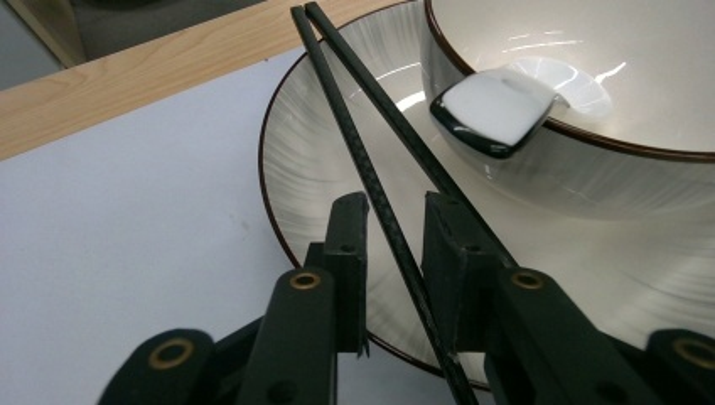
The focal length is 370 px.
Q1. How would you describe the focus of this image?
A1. Slightly soft, but generally clear

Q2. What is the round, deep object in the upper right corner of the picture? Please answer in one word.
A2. Bowl

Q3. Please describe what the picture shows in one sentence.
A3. A dark robotic gripper is positioned over a pair of black chopsticks lying across a pale plate with a brown rim, beside a matching bowl holding a spoon with a dark-edged handle.

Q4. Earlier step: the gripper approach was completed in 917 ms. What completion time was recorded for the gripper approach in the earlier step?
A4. 917 ms

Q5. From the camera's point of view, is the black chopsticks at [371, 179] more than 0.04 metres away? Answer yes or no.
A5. Yes.

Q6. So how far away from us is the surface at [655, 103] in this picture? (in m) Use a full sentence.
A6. The z-distance from the camera to the surface at [655, 103] is 0.134 metres.

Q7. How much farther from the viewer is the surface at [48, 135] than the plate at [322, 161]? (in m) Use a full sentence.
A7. Along the optical axis, the surface at [48, 135] is offset behind the plate at [322, 161] by 0.058 metres.

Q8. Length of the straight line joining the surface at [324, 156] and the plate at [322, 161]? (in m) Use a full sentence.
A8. Between the surface at [324, 156] and the plate at [322, 161], the distance is 0.003 metres.

